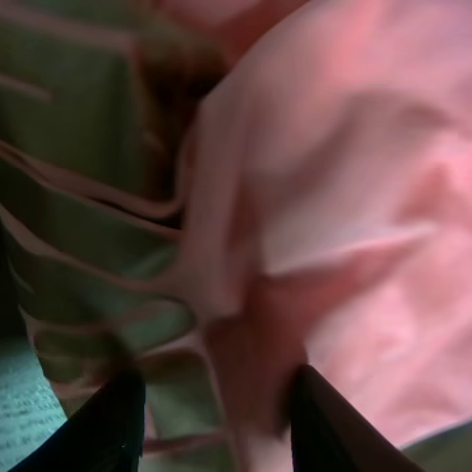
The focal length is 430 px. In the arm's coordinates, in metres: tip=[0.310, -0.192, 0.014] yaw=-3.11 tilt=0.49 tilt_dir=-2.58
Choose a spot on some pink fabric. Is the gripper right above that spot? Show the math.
Pink fabric: pixel (403, 260)
Where the gripper would land: (199, 379)
Gap right in the image ≈ 0.067 m
Gap up in the image ≈ 0.021 m
Image right, in the arm's axes = (cos(yaw), sin(yaw)) = (cos(-3.11), sin(-3.11)) = (-1.000, -0.032)
Image up, in the arm's axes = (-sin(yaw), cos(yaw)) = (0.032, -1.000)
Move = gap right · image right + gap up · image up = 0.067 · (-1.000, -0.032) + 0.021 · (0.032, -1.000) = (-0.066, -0.023) m
Target = tip + move = (0.310, -0.192) + (-0.066, -0.023) = (0.244, -0.215) m
Length of the move = √((-0.066)² + (-0.023)²) = 0.070 m
Lined up (within 0.02 m)? 0.070 ≥ 0.02, so no
